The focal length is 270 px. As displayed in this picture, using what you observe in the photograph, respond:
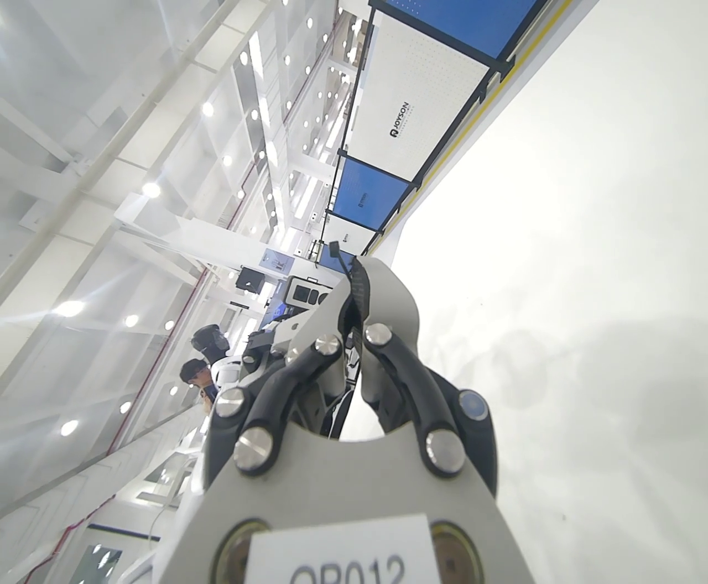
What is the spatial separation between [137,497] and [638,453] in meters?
9.310

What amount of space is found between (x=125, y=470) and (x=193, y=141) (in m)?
8.054

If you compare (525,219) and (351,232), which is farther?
(351,232)

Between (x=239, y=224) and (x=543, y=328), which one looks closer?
(x=543, y=328)

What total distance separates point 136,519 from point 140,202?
22.491ft

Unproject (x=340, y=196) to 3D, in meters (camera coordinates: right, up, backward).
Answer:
(-0.243, 1.231, -3.716)

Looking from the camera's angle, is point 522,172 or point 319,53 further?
point 319,53

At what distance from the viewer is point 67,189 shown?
459.1 cm

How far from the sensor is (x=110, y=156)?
487.3 centimetres

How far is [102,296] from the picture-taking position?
5.221 metres

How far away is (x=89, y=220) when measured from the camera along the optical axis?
4.740 metres

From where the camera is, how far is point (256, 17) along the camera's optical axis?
18.183ft

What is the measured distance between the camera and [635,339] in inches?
5.15

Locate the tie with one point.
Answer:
(336,248)

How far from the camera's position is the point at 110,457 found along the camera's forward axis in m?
5.873

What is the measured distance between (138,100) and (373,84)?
230.89 inches

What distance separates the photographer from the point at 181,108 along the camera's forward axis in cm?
519.6

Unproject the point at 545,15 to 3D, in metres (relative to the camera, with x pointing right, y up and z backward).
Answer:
(1.141, 1.607, -1.514)
